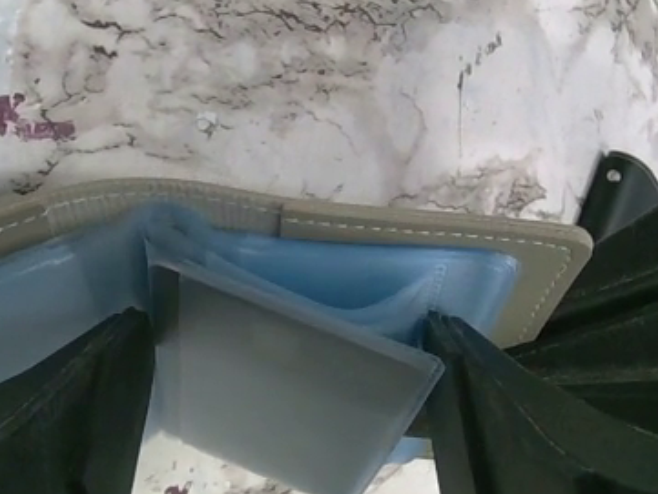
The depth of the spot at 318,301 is 13.3 centimetres.
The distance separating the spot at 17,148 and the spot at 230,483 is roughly 14.1 centimetres.
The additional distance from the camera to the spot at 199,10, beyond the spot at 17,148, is 2.9 centimetres.
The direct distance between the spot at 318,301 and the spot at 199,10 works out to 10.6 centimetres.
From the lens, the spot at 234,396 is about 15.3 centimetres away.
